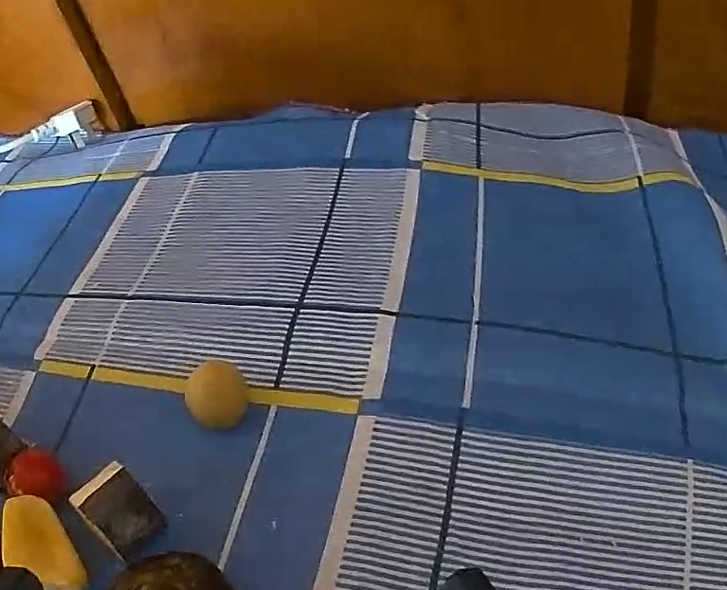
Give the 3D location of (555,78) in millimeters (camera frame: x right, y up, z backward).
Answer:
(135, 150, -364)

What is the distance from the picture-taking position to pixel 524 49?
0.355 metres

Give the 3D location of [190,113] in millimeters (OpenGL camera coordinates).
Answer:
(-127, 147, -430)

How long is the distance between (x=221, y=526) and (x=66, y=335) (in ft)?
0.473

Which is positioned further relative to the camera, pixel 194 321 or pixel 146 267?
pixel 146 267

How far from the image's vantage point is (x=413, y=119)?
358 millimetres

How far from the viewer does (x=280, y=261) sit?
0.292 m

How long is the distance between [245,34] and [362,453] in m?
0.302

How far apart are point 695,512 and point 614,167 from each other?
7.80 inches

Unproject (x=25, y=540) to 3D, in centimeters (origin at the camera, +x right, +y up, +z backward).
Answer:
(-11.9, -8.5, -16.8)

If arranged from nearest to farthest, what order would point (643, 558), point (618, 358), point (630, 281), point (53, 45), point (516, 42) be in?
1. point (643, 558)
2. point (618, 358)
3. point (630, 281)
4. point (516, 42)
5. point (53, 45)

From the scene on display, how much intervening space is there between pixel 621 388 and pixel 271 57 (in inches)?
12.17

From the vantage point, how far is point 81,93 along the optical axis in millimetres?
421

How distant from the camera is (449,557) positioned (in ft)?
0.608

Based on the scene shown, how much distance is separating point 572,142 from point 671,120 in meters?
0.103

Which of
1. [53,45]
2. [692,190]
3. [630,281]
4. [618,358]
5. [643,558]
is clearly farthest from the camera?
[53,45]

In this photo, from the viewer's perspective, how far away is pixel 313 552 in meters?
0.190

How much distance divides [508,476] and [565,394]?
0.044 meters

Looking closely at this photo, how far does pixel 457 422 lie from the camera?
22.1 centimetres

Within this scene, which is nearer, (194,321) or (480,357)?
(480,357)

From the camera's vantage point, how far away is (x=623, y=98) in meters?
0.362

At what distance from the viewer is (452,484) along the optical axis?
20.4cm

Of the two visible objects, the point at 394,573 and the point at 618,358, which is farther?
the point at 618,358
